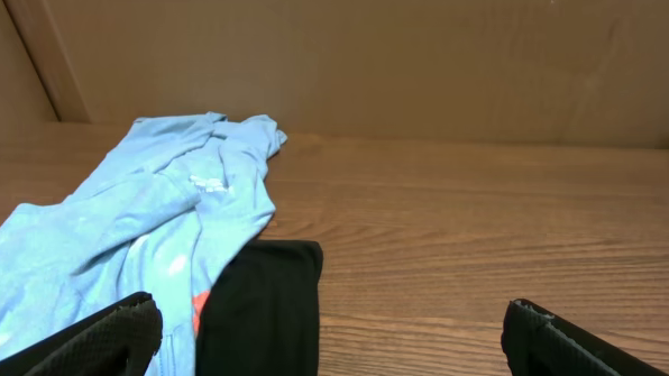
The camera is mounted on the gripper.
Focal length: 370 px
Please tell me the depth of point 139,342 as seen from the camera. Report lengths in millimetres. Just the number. 87
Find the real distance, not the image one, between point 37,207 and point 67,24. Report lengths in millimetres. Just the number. 301
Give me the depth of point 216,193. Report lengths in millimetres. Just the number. 402
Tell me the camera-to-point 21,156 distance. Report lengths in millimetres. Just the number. 524
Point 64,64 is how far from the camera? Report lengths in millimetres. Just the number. 574
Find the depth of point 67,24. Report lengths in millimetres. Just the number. 533
